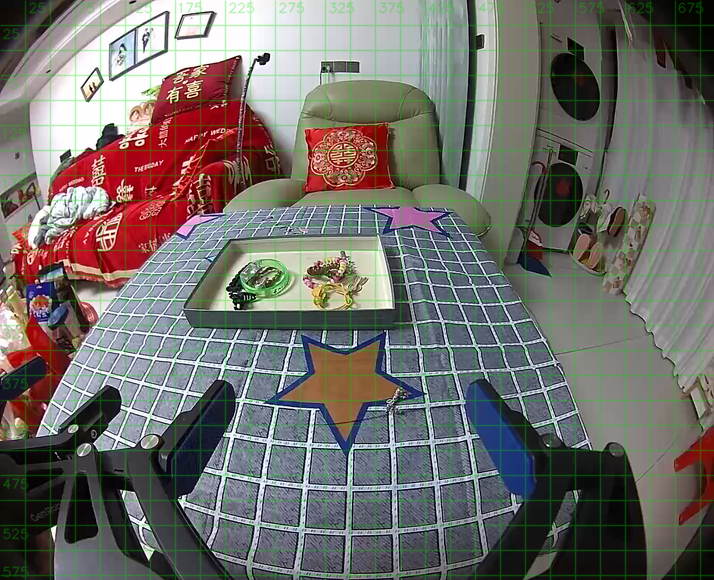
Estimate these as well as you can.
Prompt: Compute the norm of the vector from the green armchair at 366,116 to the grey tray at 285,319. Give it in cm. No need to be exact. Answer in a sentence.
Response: The distance of the green armchair at 366,116 from the grey tray at 285,319 is about 132 centimeters.

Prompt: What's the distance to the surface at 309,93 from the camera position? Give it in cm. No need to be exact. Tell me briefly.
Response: The scene depth at the surface at 309,93 is 122 centimeters.

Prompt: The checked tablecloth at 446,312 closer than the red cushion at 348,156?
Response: yes

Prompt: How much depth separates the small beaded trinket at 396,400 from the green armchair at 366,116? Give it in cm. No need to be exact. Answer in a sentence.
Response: The depth gap between the small beaded trinket at 396,400 and the farther green armchair at 366,116 is 91 centimeters.

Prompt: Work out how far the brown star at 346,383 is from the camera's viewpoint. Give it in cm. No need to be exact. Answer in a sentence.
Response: The range from the camera to the brown star at 346,383 is 29 centimeters.

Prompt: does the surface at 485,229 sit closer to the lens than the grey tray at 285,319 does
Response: no

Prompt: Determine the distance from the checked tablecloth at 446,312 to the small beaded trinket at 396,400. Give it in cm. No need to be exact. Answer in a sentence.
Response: Measured in 3D, the distance from the checked tablecloth at 446,312 to the small beaded trinket at 396,400 is 16 centimeters.

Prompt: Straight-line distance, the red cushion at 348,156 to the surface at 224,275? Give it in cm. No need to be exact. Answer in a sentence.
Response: The direct distance between the red cushion at 348,156 and the surface at 224,275 works out to 94 centimeters.

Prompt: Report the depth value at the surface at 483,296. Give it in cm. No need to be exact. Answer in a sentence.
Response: Judging by eye, the surface at 483,296 is 41 centimeters from the camera.

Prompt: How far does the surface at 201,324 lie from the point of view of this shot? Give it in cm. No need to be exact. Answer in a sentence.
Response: The camera is separated from the surface at 201,324 by 35 centimeters.

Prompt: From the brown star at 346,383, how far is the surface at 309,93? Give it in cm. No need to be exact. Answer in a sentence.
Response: distance from the brown star at 346,383 to the surface at 309,93 is roughly 161 centimeters

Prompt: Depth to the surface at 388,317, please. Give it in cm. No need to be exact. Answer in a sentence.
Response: The camera is separated from the surface at 388,317 by 34 centimeters.

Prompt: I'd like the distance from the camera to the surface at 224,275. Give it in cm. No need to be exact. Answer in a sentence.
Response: Judging by eye, the surface at 224,275 is 44 centimeters from the camera.

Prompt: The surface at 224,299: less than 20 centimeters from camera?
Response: no

